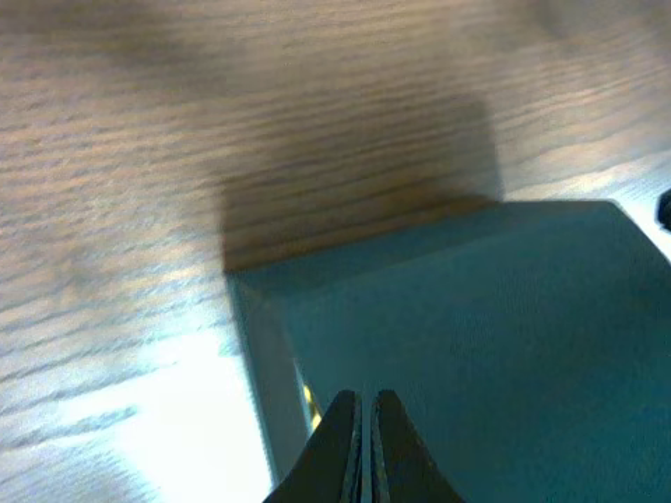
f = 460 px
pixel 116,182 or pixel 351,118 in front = pixel 116,182
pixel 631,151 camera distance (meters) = 0.377
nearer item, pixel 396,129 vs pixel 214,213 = pixel 214,213
